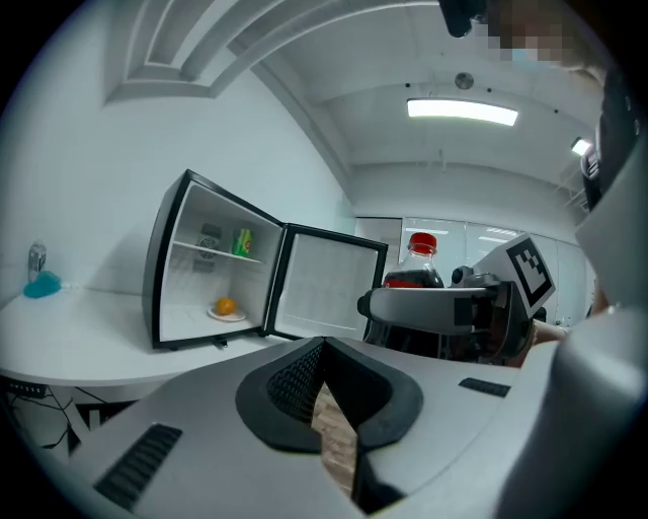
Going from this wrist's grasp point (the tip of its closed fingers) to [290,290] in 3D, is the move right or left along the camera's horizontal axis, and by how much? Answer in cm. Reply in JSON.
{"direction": "left", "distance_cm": 13.7}

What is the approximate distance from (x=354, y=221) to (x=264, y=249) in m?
2.517

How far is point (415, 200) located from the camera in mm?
2245

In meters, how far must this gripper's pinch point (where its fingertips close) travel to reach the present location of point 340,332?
0.479

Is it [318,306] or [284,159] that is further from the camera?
[284,159]

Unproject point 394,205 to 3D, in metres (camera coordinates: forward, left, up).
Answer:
(2.399, -1.213, 0.956)

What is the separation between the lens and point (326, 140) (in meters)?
1.831

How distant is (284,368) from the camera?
2.53 inches

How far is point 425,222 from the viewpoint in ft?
7.446

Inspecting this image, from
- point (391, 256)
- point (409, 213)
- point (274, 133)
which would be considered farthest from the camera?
point (391, 256)

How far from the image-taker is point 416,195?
2235 millimetres

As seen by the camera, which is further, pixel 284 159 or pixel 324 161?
pixel 324 161

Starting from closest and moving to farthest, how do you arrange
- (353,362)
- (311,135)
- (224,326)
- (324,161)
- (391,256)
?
(353,362) → (224,326) → (311,135) → (324,161) → (391,256)

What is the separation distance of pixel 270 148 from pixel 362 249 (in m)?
1.088

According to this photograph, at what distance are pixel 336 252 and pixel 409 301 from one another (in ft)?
1.664

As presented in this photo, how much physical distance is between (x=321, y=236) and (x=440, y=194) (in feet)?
8.667

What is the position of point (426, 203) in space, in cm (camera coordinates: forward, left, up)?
(216.4, -170.8, 95.7)

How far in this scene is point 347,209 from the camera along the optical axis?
8.326 feet

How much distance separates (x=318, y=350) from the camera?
9.4cm

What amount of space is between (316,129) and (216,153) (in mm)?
1500

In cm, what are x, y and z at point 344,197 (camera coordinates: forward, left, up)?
(239.7, -34.9, 105.3)

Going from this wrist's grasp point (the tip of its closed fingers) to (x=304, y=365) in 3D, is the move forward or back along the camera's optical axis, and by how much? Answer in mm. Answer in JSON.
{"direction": "back", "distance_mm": 31}

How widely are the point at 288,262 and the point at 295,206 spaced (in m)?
0.938

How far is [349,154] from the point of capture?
2439 millimetres

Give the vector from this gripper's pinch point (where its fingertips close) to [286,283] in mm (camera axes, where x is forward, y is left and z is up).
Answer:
(466, 153, -33)

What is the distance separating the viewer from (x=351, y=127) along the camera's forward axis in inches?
72.78

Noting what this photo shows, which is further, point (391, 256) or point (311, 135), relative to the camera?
point (391, 256)
